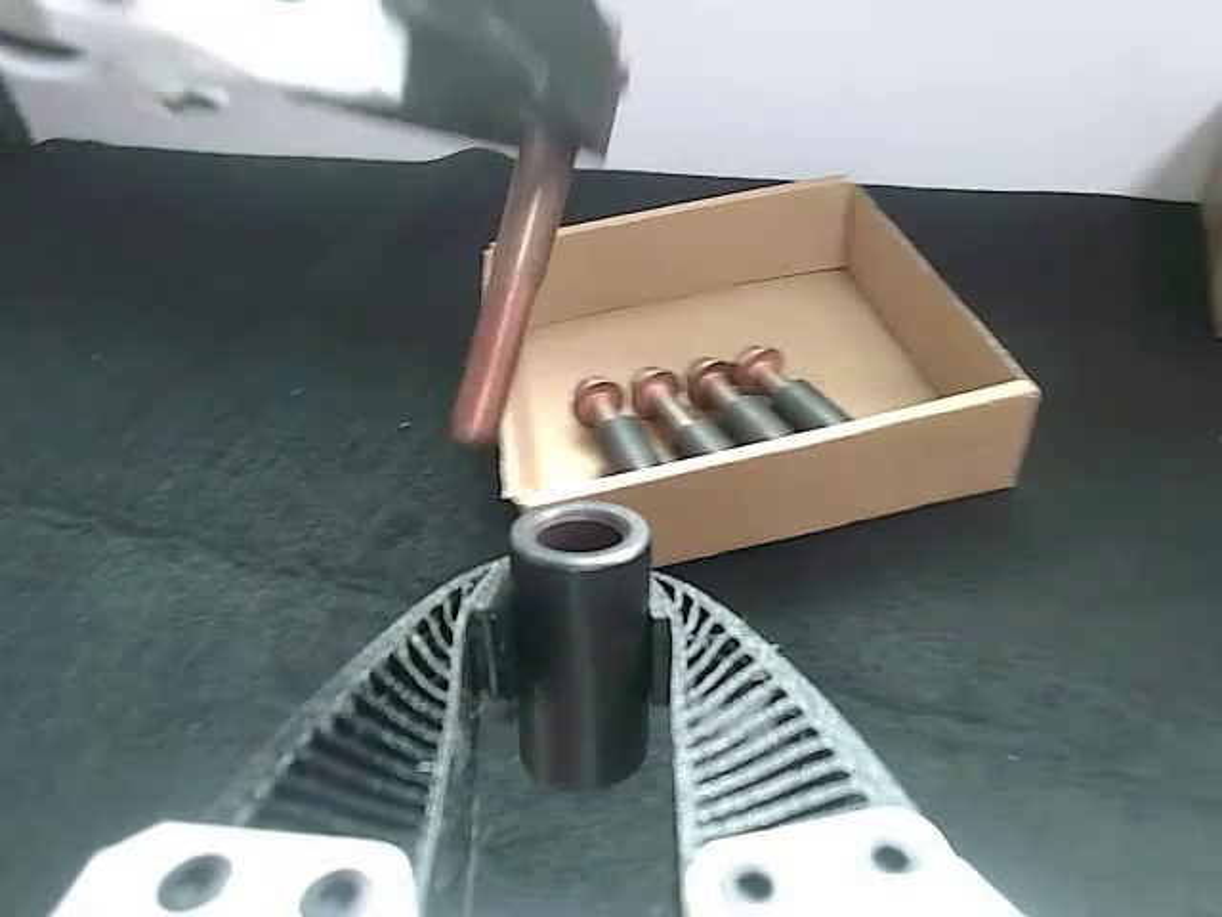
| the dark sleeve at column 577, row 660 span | 0.04 m. |
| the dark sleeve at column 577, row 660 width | 0.02 m. |
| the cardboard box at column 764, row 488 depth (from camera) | 0.26 m. |
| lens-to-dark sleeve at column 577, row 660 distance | 0.12 m. |
